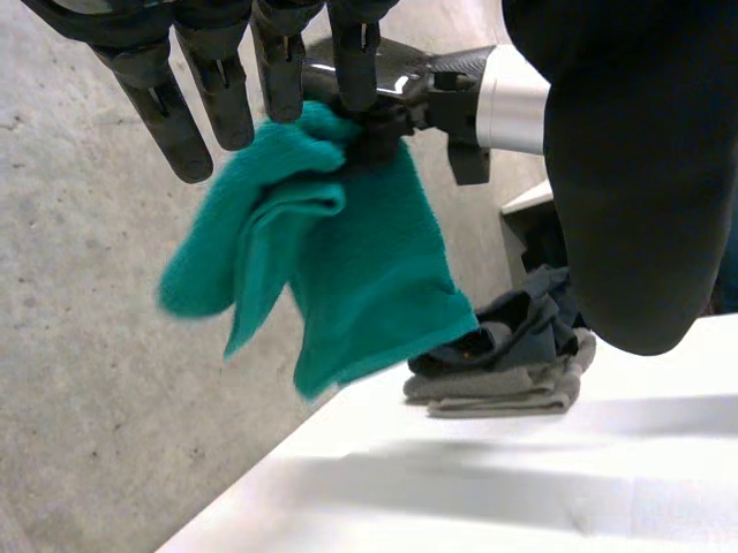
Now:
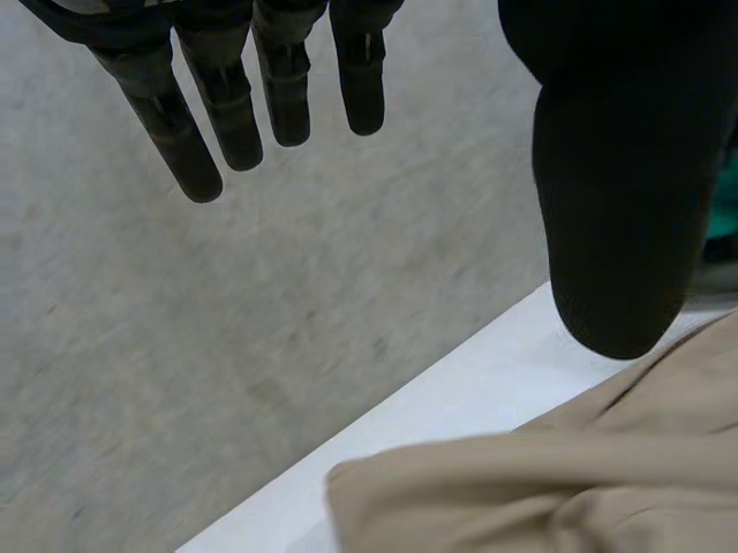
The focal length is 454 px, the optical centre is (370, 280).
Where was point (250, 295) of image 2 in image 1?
[41, 410]
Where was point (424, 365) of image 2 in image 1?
[244, 468]
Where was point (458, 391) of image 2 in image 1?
[279, 502]
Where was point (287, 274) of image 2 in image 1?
[92, 382]
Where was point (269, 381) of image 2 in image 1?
[56, 515]
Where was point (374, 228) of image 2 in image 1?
[197, 327]
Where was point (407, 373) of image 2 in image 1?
[226, 480]
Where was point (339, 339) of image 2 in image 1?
[151, 451]
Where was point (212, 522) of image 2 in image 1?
out of view
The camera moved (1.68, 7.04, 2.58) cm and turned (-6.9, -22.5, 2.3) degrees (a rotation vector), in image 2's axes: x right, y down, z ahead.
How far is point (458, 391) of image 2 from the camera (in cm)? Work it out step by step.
Match in image 1: (279, 502)
Lens distortion: small
With the camera's turn undone = (279, 502) rotated by (6.9, 22.5, -2.3) degrees = (467, 438)
Parallax in y = 438 - 391 = 47 px
Pixels from centre = 438 - 280 = 158 px
Depth = (focal length * move down - pixels from centre * move ahead) / parallax = (454 * 7.04 - 158 * 2.58) / 47 = (3196.16 - 407.64) / 47 = 2788.52 / 47 = 59.3 cm
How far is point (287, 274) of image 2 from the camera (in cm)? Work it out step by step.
Match in image 1: (92, 382)
Lens distortion: small
With the camera's turn undone = (92, 382) rotated by (6.9, 22.5, -2.3) degrees = (304, 322)
Parallax in y = 322 - 274 = 48 px
Pixels from centre = 322 - 280 = 42 px
Depth = (focal length * move down - pixels from centre * move ahead) / parallax = (454 * 7.04 - 42 * 2.58) / 48 = (3196.16 - 108.36) / 48 = 3087.8 / 48 = 64.3 cm
